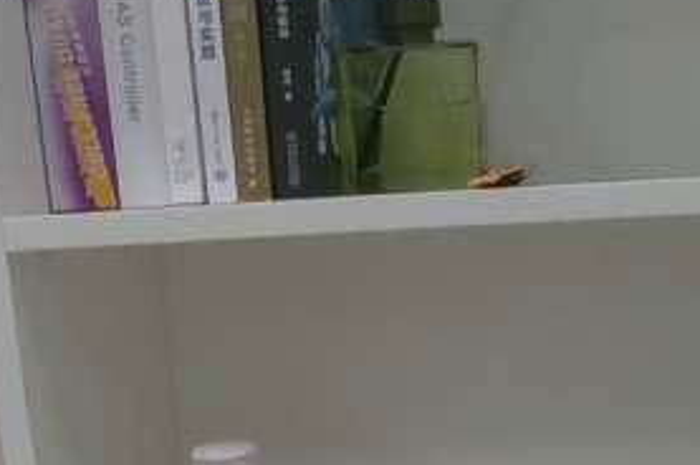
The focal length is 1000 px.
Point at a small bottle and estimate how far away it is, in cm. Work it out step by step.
Position in the image: (408, 137)
Edge pixels: (342, 96), (478, 96)
Apparent size = 478 - 342 = 136 px
Physical size ≈ 8.5 cm
Distance from the camera = focal length · physical size / apparent size = 1000 · 8.5 / 136 = 62.5 cm
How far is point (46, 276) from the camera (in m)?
0.583
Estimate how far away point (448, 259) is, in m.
0.757
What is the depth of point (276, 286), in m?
0.770
